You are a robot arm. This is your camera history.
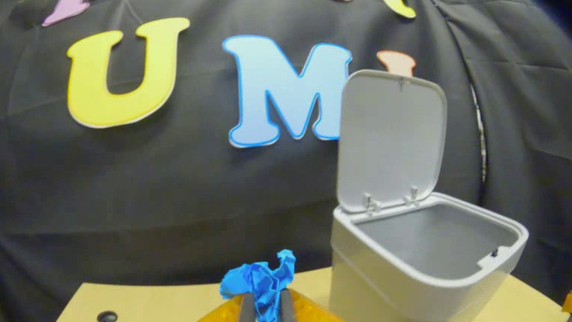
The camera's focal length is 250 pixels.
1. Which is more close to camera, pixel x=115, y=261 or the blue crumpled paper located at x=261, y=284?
The blue crumpled paper located at x=261, y=284.
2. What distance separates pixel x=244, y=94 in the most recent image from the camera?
55.4 cm.
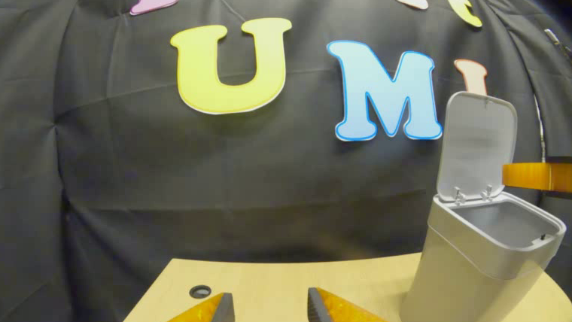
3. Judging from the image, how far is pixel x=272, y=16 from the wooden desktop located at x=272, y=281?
86.7 cm.
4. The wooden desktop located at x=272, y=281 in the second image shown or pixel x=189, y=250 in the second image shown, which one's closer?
The wooden desktop located at x=272, y=281 in the second image shown.
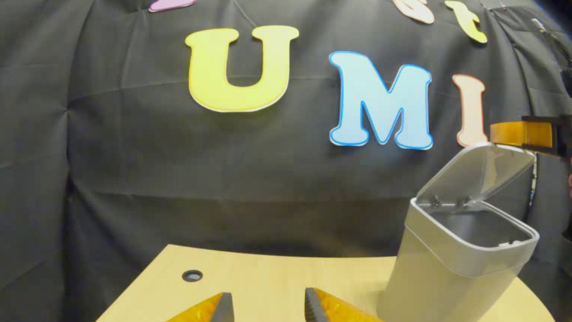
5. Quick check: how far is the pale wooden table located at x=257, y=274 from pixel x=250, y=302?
12.7 cm.
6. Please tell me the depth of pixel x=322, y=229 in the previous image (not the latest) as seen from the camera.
69.9 cm.
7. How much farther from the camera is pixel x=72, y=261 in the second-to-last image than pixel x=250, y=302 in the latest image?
10.2 cm.
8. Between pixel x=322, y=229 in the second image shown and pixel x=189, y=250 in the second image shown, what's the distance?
43.5 cm.
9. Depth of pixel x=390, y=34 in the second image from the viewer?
62.2 cm.
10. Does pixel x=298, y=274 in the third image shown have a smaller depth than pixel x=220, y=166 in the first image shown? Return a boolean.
False
